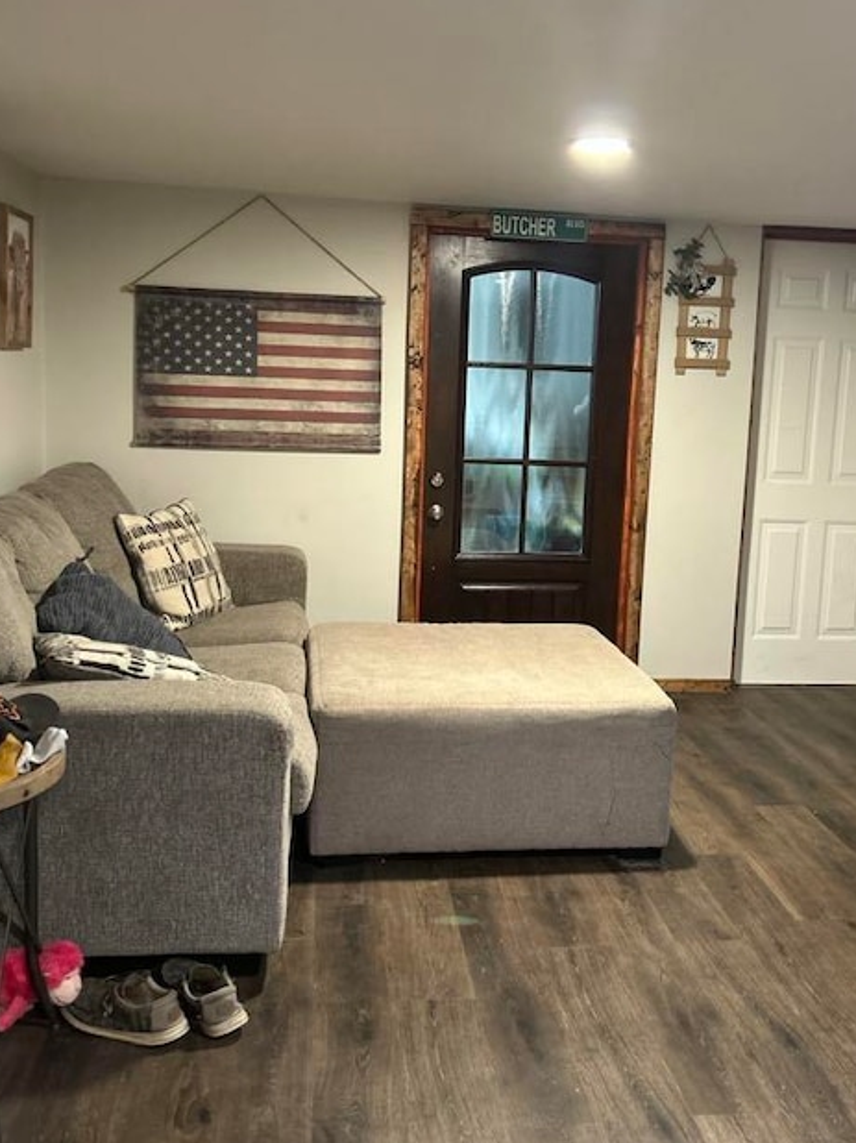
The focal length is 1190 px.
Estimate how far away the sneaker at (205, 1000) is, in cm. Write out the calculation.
Edge pixels: (180, 958), (229, 1038)
Physical span across the view ≈ 20.2 cm
Apparent span = sqrt((229 - 180)^2 + (1038 - 958)^2) = 94 px
Depth = focal length * physical span / apparent span = 1190 * 20.2 / 94 = 255.7 cm
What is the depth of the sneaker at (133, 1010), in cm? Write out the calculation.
Edge pixels: (60, 1013), (185, 1013)
Physical span across the view ≈ 26.5 cm
Apparent span = 185 - 60 = 125 px
Depth = focal length * physical span / apparent span = 1190 * 26.5 / 125 = 252.3 cm
